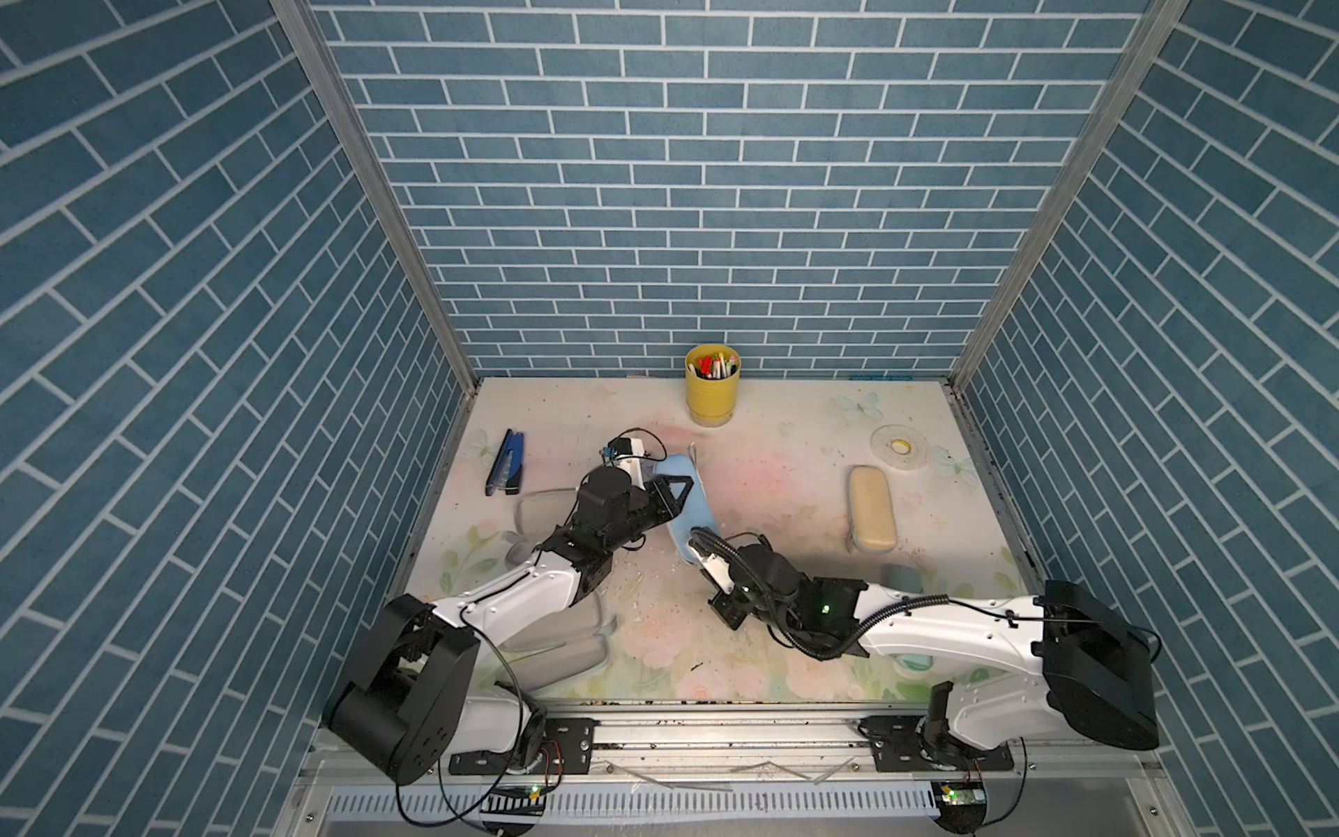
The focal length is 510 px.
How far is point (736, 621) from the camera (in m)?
0.721
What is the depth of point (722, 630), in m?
0.866
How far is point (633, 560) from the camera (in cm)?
94.8
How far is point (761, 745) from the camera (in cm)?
76.9
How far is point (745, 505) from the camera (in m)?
1.016
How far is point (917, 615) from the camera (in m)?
0.528
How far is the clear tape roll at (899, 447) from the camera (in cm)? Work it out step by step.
Edge pixels: (870, 447), (928, 447)
True size ≈ 12.3 cm
Apparent size = 928 - 870 = 58 px
Depth = focal length × true size / apparent size = 510 × 12.3 / 58 = 108.2 cm
